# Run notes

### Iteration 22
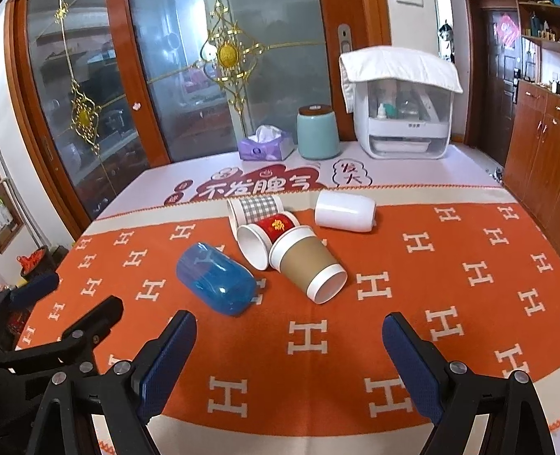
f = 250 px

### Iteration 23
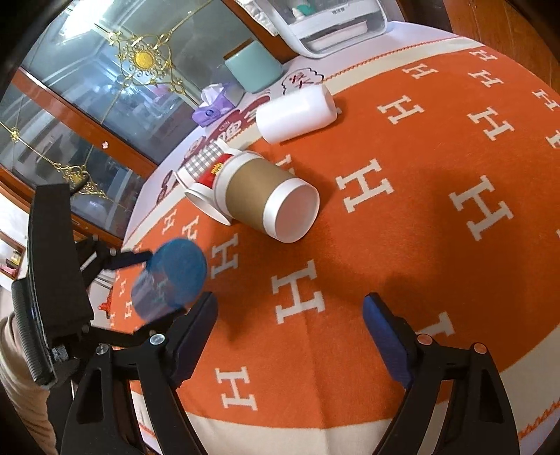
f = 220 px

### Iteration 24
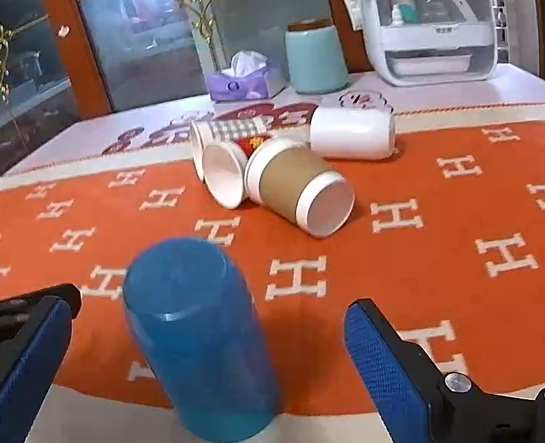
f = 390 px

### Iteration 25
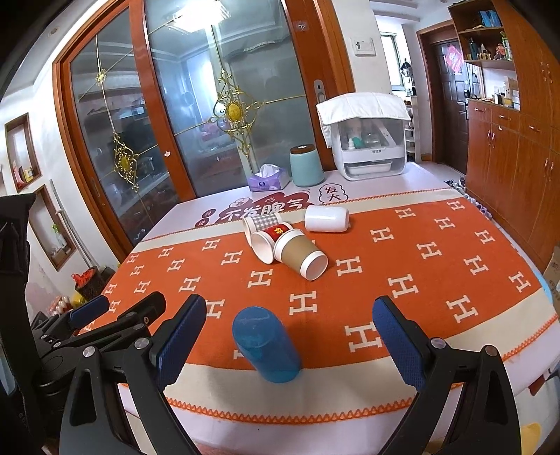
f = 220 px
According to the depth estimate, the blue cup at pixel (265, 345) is 199 mm from the camera.
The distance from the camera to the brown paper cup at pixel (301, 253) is 377 mm.
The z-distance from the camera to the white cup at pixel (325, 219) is 474 mm.
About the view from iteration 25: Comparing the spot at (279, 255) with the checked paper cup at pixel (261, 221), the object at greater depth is the checked paper cup at pixel (261, 221).
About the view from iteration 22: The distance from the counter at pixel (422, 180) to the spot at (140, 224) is 687 mm.
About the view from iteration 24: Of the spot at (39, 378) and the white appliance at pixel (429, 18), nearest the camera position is the spot at (39, 378).
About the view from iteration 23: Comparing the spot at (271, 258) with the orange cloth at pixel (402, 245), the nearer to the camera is the orange cloth at pixel (402, 245).
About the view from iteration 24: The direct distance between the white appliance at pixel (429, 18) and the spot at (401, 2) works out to 60 mm.
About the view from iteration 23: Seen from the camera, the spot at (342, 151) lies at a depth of 218 mm.
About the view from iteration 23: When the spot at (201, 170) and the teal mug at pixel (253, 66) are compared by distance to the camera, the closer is the spot at (201, 170).
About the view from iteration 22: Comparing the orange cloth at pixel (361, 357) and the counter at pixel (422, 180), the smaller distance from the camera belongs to the orange cloth.
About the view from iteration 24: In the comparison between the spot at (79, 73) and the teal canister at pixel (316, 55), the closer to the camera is the teal canister at pixel (316, 55).
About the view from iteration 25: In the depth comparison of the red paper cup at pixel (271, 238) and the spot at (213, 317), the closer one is the spot at (213, 317).
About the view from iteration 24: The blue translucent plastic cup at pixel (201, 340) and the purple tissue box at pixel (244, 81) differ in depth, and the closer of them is the blue translucent plastic cup.
